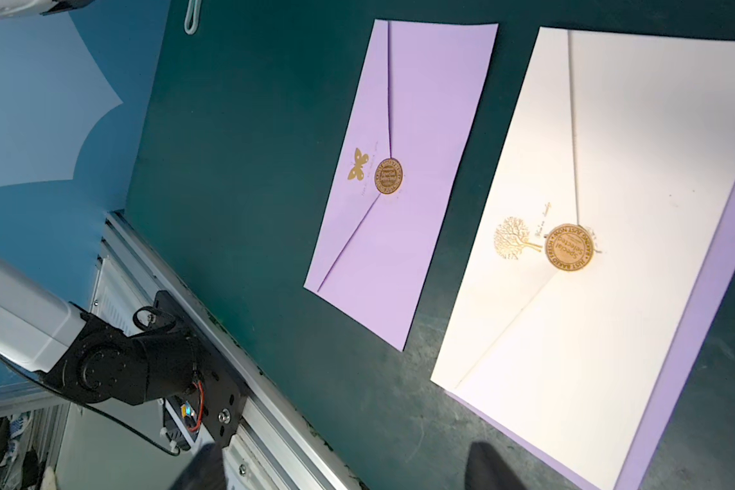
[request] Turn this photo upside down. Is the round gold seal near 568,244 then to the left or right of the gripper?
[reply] Left
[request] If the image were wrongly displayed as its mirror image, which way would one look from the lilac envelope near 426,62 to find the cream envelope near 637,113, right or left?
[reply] Left
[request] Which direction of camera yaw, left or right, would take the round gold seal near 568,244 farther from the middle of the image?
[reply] Left
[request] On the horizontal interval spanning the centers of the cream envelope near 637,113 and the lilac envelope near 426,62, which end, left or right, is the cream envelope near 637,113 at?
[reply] Right
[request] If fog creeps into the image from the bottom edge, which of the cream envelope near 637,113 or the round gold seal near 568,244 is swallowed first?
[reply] The round gold seal
